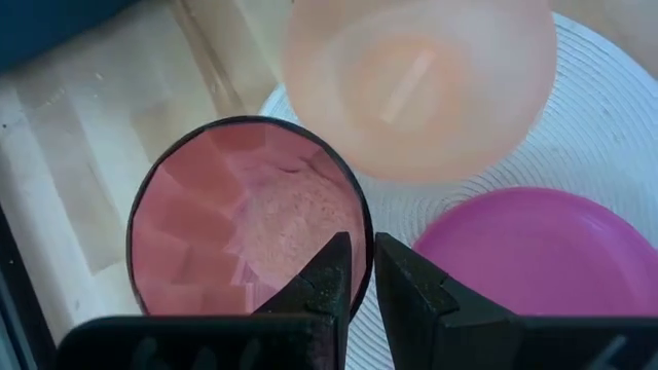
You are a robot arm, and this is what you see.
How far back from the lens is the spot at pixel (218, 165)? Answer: about 122 mm
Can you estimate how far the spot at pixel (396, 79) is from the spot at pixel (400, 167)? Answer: about 73 mm
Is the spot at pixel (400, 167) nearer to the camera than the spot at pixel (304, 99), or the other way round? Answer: the spot at pixel (304, 99)
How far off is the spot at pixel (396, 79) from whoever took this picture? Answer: about 273 mm
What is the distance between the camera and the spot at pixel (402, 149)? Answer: about 267 mm
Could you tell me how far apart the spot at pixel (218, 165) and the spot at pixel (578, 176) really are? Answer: about 269 mm
